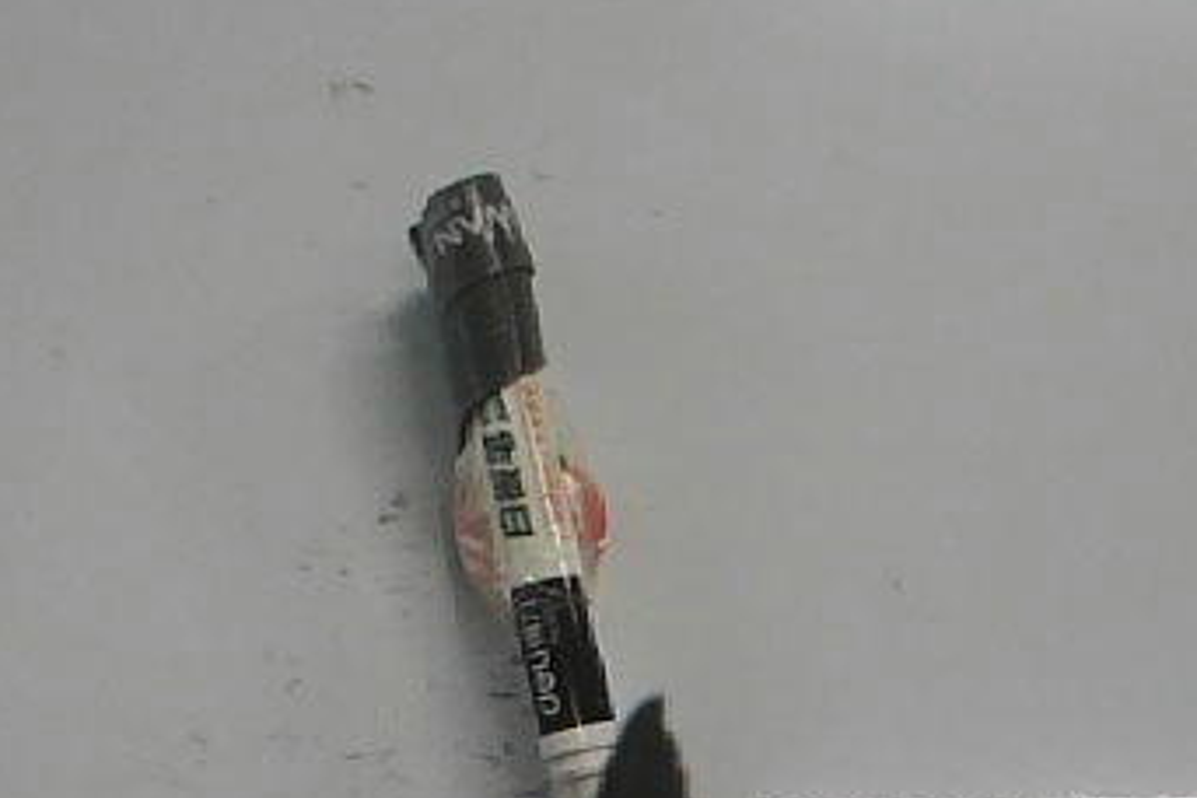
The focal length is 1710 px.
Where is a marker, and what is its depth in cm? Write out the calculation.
Position in the image: (533, 509)
Opposite edges: (461, 541), (603, 520)
Span in the image = sqrt((603 - 461)**2 + (541 - 520)**2) = 144 px
Physical span ~ 2.8 cm
Distance = focal length * physical span / span in the image = 1710 * 2.8 / 144 = 33.2 cm
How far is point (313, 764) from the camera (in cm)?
33.4
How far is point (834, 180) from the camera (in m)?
0.357
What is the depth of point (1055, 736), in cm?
33.2
